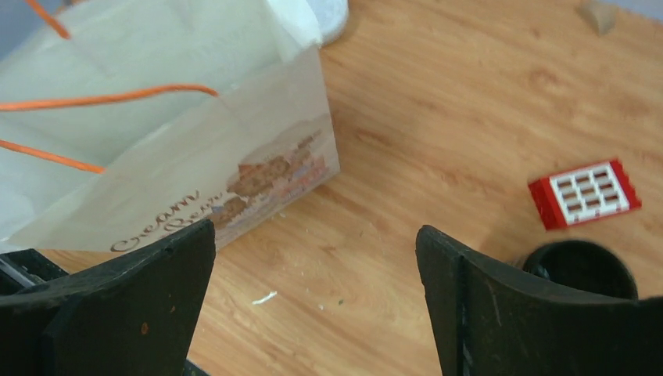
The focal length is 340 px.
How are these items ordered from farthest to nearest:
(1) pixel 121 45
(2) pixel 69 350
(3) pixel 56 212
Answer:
(1) pixel 121 45
(3) pixel 56 212
(2) pixel 69 350

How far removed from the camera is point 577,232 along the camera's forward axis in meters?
0.41

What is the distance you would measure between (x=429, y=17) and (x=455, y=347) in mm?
510

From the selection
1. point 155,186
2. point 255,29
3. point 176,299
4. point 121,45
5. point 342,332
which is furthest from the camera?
point 342,332

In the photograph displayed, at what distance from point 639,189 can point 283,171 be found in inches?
17.45

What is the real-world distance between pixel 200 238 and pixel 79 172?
0.22 metres

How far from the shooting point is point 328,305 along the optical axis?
1.357ft

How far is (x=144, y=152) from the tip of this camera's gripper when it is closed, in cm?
11.3

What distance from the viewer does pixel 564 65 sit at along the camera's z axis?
1.516ft

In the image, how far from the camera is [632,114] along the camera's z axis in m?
0.44

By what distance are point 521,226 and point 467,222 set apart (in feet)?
0.21

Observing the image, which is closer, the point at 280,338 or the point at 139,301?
the point at 139,301

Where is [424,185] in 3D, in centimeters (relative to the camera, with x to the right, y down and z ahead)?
(12.6, -0.1, 43.9)

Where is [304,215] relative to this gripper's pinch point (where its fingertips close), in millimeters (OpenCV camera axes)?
(-25, 20, 294)

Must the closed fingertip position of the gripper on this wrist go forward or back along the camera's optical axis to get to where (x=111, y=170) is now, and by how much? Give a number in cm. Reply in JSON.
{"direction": "forward", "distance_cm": 3.6}

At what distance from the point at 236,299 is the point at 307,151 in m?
0.23

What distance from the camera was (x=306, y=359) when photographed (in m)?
0.40

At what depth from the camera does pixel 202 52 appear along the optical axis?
288mm

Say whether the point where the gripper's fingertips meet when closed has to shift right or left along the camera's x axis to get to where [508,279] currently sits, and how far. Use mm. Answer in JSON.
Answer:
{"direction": "right", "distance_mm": 50}

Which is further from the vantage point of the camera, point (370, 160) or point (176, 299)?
point (370, 160)

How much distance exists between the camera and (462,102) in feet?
1.51

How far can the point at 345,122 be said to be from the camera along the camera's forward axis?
469 millimetres

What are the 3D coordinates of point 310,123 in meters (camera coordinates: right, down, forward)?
(-0.014, -0.051, 0.275)

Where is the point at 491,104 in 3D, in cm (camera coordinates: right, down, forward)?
(22.4, -11.2, 45.7)

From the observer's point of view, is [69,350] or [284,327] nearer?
[69,350]

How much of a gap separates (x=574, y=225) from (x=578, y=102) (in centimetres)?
17.0

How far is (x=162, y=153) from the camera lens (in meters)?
0.20
